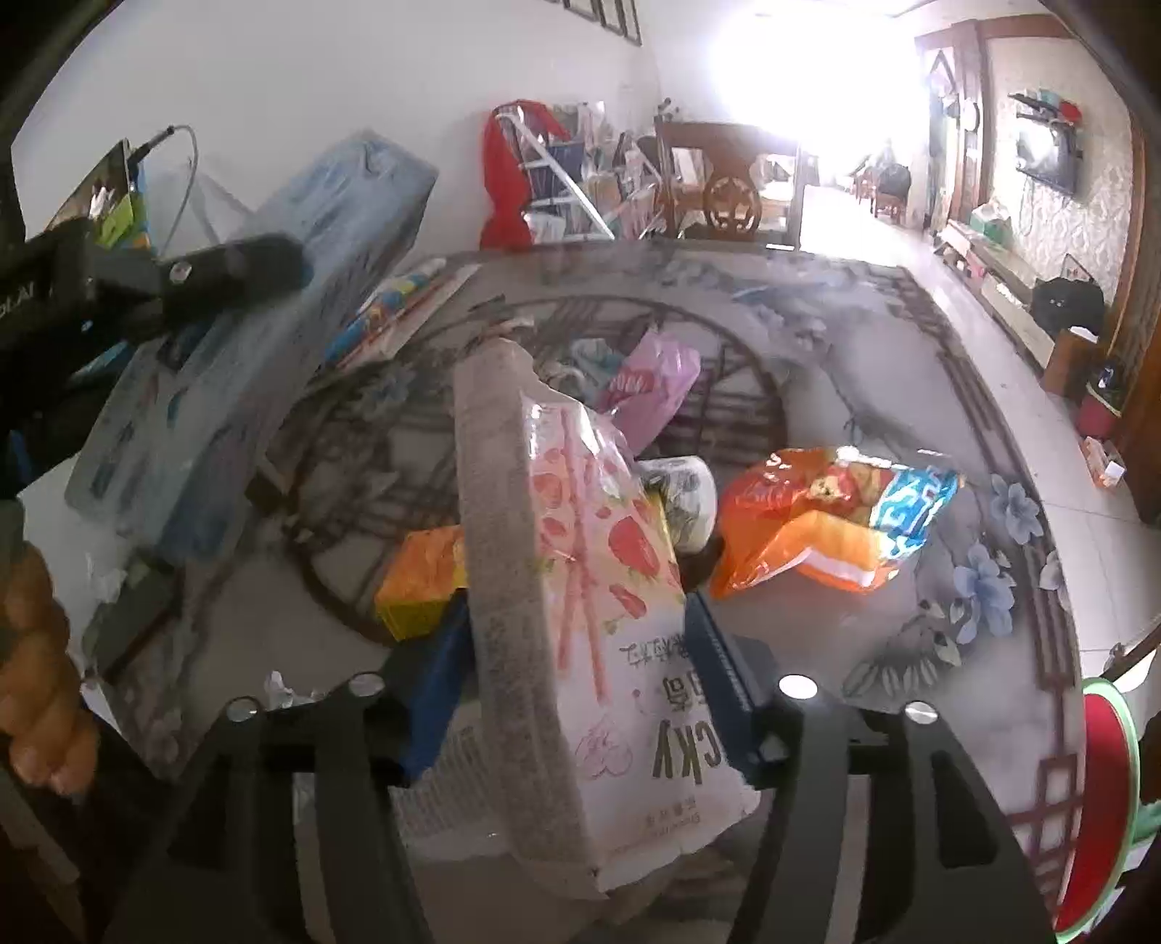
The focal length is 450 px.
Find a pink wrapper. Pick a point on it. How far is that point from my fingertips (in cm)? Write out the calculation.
Where the fingertips would meet: at (584, 613), depth ~ 12.9 cm
Pink wrapper: at (654, 378), depth ~ 31.0 cm
Forward = object depth - fingertip depth = 31.0 - 12.9 = 18.1 cm
Right of the fingertips ~ 5.2 cm
Down from the fingertips ~ -11.6 cm
Straight-line distance = sqrt(forward**2 + right**2 + down**2) = sqrt(18.1**2 + 5.2**2 + (-11.6)**2) = 22.1 cm
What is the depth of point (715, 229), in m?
1.044
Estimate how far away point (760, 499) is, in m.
0.226
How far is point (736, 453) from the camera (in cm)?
29.5
